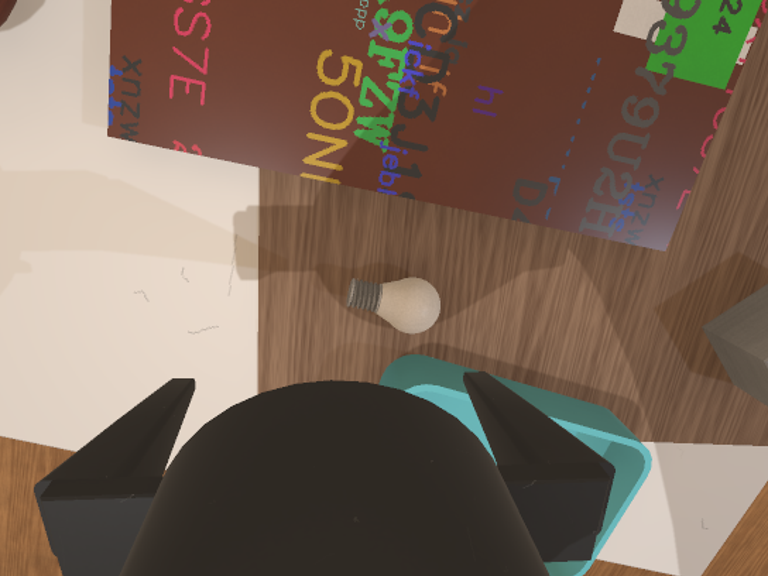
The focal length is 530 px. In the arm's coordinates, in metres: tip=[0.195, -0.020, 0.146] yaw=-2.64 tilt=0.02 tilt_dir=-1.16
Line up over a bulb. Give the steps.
Bulb: pixel (398, 302)
Where the gripper would land: (329, 308)
Offset right in the image: about 0.027 m
Offset up in the image: about 0.008 m
Image right, in the arm's axes = (cos(yaw), sin(yaw)) = (cos(-2.64), sin(-2.64)) = (-0.877, -0.481)
Image up, in the arm's axes = (-sin(yaw), cos(yaw)) = (0.481, -0.877)
Move = offset right * image right + offset up * image up = 0.027 * (-0.877, -0.481) + 0.008 * (0.481, -0.877) = (-0.020, -0.020) m
Goal = tip + move = (0.195, -0.020) + (-0.020, -0.020) = (0.175, -0.040) m
Distance to move = sqrt((-0.020)^2 + (-0.020)^2) = 0.028 m
Lined up before moving (within 0.02 m)? 0.028 >= 0.02, so no
